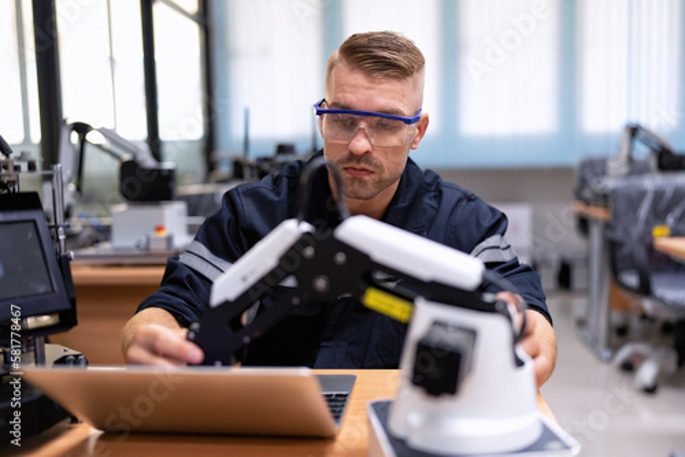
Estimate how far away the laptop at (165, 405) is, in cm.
79.6
